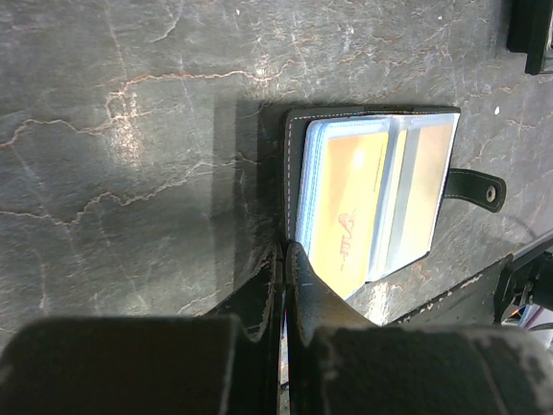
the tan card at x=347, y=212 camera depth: 7 inches
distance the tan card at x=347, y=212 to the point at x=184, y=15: 4 inches
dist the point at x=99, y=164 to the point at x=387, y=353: 4 inches
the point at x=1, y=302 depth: 4 inches
